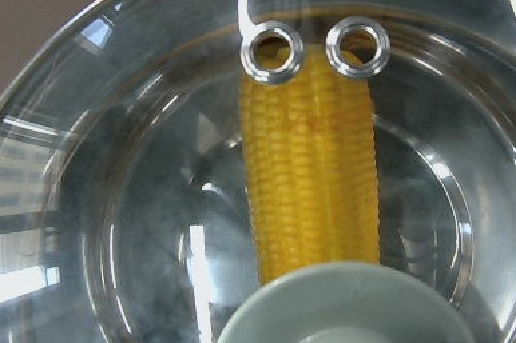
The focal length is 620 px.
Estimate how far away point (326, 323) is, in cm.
16.1
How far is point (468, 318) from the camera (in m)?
0.276
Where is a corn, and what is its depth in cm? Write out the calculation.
Location: (308, 131)
Endpoints: (246, 168), (374, 156)
Apparent span = √((374 - 246)² + (168 - 156)²) = 129 px
True span ≈ 4.9 cm
Distance = focal length · true span / apparent span = 620 · 4.9 / 129 = 23.6 cm
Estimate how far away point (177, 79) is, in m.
0.230
